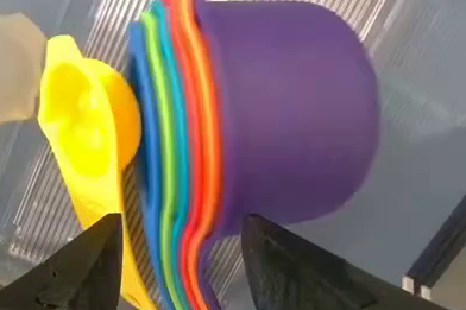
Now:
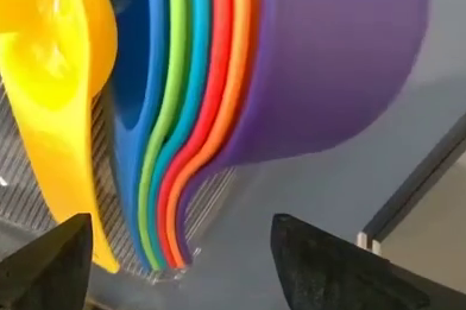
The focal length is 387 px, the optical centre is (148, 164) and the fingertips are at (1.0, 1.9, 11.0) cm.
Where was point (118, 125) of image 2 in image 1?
[143, 201]
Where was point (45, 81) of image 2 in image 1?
[86, 157]
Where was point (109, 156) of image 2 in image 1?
[141, 229]
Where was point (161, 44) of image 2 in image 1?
[155, 132]
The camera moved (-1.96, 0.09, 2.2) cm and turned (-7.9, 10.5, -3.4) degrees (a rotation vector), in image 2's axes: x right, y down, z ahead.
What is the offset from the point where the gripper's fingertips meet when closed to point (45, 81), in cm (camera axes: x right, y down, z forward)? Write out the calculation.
In image 1: (86, 157)
Lens distortion: small
Corrected for the turn = (86, 157) rotated by (7.9, -10.5, 3.4) degrees = (11, 95)
Parallax in x = 11 − 45 = -34 px
Pixels from centre = 11 − 148 = -137 px
Depth = (focal length × move right − pixels from centre × move ahead) ÷ parallax = (387 × (-1.96) − (-137) × 2.2) ÷ (-34) = (-758.52 − (-301.4)) ÷ (-34) = -457.12 ÷ (-34) = 13.4 cm
Right of the camera = (x − centre x) × depth ÷ focal length = (45 − 148) × 13.4 ÷ 387 = -3.6 cm
Down from the camera = (y − centre y) × depth ÷ focal length = (81 − 164) × 13.4 ÷ 387 = -2.9 cm
From the fingertips = (right, down, depth) − fingertips = (-3.6, -2.9, 13.4) − (1.0, 1.9, 11.0) = (-4.6, -4.8, 2.4) cm
Between the fingers? no
